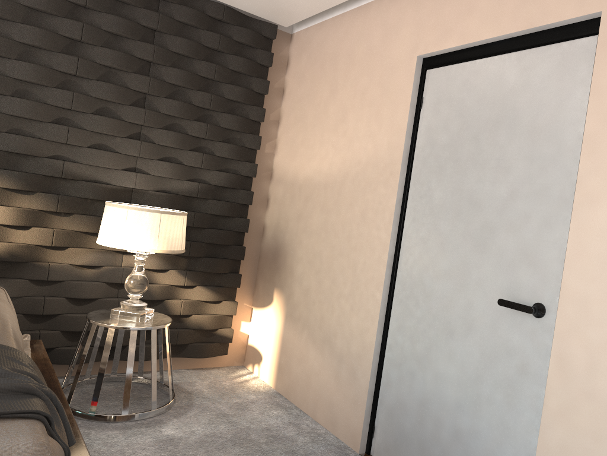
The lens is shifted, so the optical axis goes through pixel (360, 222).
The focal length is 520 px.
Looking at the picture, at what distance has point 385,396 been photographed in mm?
2686

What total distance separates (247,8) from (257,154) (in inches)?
39.0

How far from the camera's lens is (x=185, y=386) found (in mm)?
3316

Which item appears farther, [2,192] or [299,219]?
[299,219]

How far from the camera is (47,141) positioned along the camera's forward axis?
295 centimetres

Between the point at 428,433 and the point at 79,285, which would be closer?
the point at 428,433

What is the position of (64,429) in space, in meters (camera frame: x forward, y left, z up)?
(1.52, 0.87, -0.60)

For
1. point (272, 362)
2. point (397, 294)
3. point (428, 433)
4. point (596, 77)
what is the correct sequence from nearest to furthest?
point (596, 77) → point (428, 433) → point (397, 294) → point (272, 362)

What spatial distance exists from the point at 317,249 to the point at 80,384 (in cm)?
160

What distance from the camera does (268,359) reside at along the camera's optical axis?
361 cm

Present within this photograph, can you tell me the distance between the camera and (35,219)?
9.70 feet

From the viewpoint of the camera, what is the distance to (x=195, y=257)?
3548 millimetres

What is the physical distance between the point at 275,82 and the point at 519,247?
7.95ft

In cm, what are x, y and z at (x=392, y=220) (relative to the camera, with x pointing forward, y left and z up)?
(272, -17, 1)

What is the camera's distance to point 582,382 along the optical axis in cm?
181

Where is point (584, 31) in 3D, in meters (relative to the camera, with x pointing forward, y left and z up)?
(2.00, -0.86, 0.73)

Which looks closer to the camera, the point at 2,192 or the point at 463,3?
the point at 463,3

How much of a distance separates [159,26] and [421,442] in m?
2.83

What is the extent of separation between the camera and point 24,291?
9.69ft

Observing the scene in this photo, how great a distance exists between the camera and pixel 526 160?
216 centimetres

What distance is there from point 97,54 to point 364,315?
217cm

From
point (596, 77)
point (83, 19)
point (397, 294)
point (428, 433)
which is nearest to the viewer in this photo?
point (596, 77)

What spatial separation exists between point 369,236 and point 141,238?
3.94 feet
